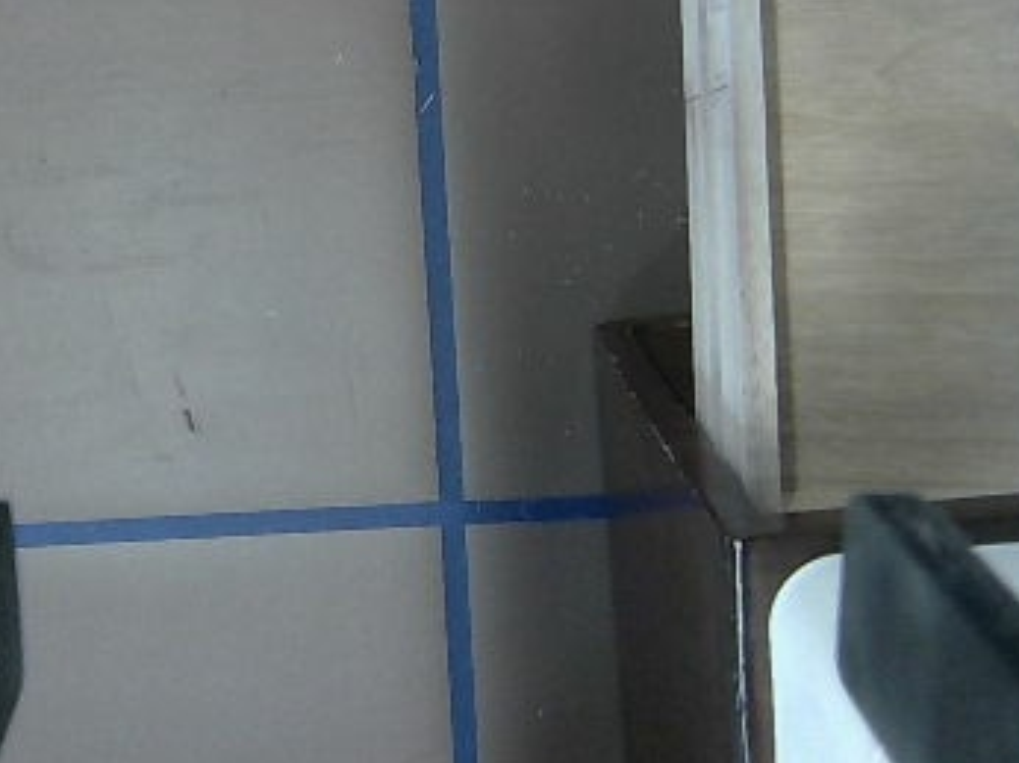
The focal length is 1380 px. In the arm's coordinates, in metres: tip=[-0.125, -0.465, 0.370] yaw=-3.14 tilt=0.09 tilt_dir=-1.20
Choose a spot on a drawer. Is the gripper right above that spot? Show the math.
Drawer: pixel (720, 66)
Where the gripper would land: (413, 159)
Gap right in the image: about 0.082 m
Gap up in the image: about 0.042 m
Image right, in the arm's axes = (cos(yaw), sin(yaw)) = (cos(-3.14), sin(-3.14)) = (-1.000, -0.002)
Image up, in the arm's axes = (-sin(yaw), cos(yaw)) = (0.002, -1.000)
Move = gap right * image right + gap up * image up = 0.082 * (-1.000, -0.002) + 0.042 * (0.002, -1.000) = (-0.082, -0.042) m
New position = tip + move = (-0.125, -0.465) + (-0.082, -0.042) = (-0.207, -0.507) m
Distance to move = sqrt((-0.082)^2 + (-0.042)^2) = 0.092 m
Lined up (within 0.02 m)? 0.092 >= 0.02, so no
